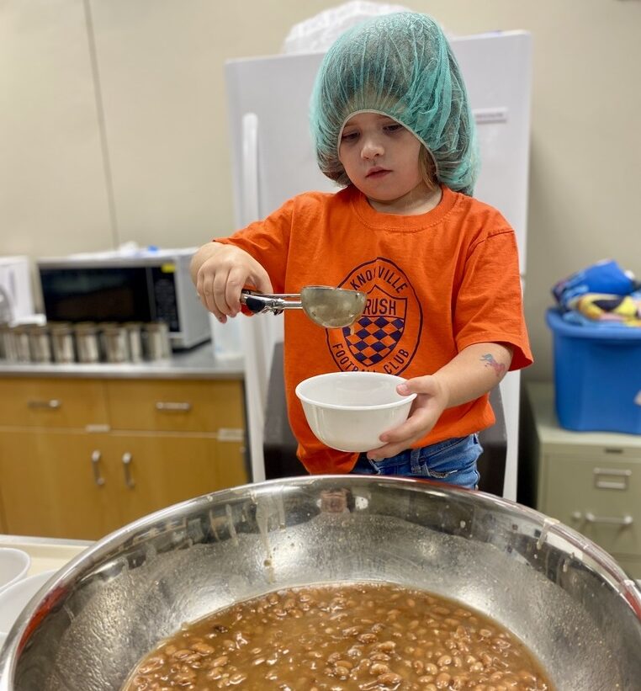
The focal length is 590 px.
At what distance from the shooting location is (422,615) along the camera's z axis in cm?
74

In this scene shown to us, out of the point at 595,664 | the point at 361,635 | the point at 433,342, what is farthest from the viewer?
the point at 433,342

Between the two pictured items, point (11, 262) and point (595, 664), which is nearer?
point (595, 664)

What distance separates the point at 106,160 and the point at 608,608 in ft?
8.62

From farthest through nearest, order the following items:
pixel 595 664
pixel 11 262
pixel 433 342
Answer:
pixel 11 262 → pixel 433 342 → pixel 595 664

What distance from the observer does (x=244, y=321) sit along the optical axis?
1693mm

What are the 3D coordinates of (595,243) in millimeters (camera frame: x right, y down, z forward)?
(1056, -391, 2273)

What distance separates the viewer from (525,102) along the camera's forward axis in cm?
155

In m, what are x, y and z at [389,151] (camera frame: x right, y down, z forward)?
(0.10, -0.28, 0.85)

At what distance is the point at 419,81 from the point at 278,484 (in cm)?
59

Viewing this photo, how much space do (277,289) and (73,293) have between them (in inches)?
60.1

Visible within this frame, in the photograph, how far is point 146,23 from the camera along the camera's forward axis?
8.06 ft

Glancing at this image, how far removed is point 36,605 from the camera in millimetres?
590

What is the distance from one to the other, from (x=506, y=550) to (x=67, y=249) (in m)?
2.58

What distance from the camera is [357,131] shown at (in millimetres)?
866

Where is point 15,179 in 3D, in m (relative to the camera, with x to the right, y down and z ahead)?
(-1.42, -0.77, 2.76)

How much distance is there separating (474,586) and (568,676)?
16 cm

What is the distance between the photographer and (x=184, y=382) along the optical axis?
2098 mm

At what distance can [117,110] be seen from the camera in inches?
101

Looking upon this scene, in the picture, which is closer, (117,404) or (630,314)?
(630,314)

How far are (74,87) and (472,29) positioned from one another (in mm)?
1691

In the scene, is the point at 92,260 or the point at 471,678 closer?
the point at 471,678

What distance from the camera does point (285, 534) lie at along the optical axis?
83 centimetres
